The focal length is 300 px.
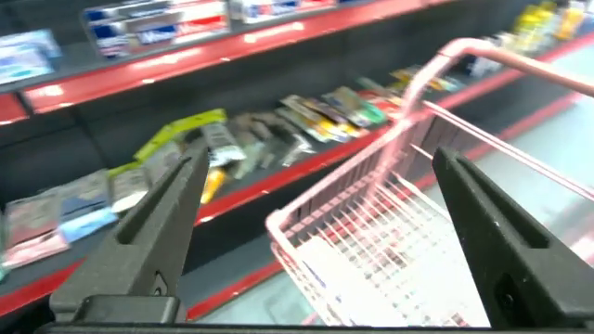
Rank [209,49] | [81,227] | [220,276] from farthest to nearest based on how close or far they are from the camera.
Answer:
[220,276]
[81,227]
[209,49]

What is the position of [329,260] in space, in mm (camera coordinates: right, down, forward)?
(76, 178, 587)

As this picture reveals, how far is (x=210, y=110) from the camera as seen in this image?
1.022 metres

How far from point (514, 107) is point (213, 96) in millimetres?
1616

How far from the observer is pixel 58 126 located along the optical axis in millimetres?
837

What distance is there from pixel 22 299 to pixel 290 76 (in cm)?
96.2

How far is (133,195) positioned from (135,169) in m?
0.145

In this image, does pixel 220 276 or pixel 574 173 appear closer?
pixel 220 276

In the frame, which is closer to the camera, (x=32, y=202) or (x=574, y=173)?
(x=32, y=202)

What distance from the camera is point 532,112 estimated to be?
5.267 ft

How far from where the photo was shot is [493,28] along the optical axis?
1.489m

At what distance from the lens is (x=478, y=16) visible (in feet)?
4.555

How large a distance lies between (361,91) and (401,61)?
29.1cm

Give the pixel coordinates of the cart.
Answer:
[425,75]

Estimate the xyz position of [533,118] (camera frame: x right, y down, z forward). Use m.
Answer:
(1.328, -0.270, 1.640)

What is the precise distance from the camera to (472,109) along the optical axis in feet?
5.321

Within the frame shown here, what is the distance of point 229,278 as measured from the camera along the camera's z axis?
3.591ft

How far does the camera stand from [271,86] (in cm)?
108.5
